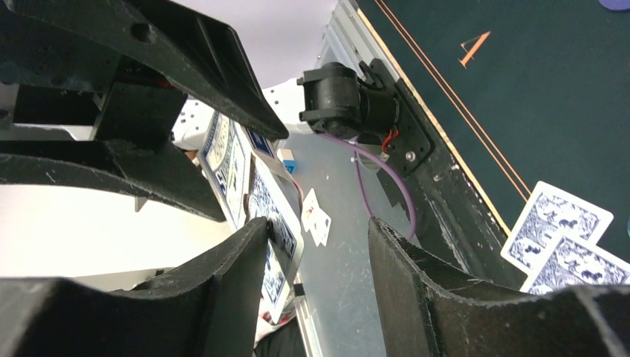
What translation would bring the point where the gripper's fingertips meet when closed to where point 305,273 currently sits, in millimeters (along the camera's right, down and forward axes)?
(-34, 185, 608)

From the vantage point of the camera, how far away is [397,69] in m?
0.484

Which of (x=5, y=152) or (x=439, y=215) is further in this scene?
(x=439, y=215)

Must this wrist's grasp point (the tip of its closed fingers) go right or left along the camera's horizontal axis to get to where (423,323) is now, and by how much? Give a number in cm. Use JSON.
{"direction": "right", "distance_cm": 2.4}

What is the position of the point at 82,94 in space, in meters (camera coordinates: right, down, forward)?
(-0.133, -0.050, 0.178)

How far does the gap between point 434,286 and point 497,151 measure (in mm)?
326

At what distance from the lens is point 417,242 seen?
444 mm

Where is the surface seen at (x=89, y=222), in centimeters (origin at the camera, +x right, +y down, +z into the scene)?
(-144.3, 24.3, 199.0)

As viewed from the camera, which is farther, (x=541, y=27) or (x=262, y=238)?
(x=541, y=27)

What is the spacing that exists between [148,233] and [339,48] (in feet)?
6.388

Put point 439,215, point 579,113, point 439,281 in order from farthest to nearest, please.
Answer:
point 439,215 → point 579,113 → point 439,281

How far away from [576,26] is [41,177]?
410 mm

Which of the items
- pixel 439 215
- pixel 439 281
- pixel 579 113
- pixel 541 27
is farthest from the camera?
pixel 439 215

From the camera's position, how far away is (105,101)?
0.178 m

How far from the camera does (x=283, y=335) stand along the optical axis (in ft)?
2.902

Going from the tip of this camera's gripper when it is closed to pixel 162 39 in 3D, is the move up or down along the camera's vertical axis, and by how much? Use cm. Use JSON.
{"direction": "up", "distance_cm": 8.9}

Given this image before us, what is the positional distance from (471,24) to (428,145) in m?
0.148

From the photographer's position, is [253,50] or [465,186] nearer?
[465,186]

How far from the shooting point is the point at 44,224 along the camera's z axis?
1934 mm

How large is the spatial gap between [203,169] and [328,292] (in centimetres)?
50.7

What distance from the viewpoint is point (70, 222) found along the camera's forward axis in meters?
1.967

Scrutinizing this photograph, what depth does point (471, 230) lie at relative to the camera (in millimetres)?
372

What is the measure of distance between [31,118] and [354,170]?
0.464 metres

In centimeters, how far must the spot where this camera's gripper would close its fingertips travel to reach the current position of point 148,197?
10.7

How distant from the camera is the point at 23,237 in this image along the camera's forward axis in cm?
190.8

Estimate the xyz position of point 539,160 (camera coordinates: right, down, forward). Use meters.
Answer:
(0.211, -0.022, 0.308)

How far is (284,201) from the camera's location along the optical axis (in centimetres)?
12.9
